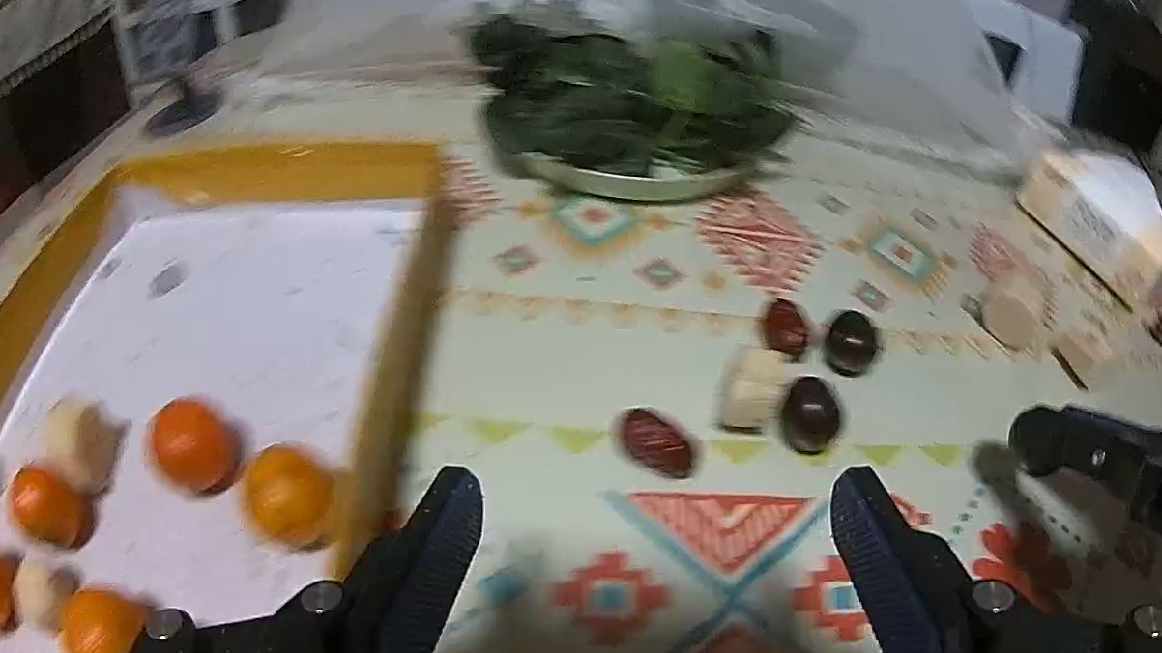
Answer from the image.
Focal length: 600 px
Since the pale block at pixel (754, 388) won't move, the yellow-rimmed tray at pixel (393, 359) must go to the right in the image to meet it.
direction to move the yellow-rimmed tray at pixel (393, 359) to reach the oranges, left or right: left
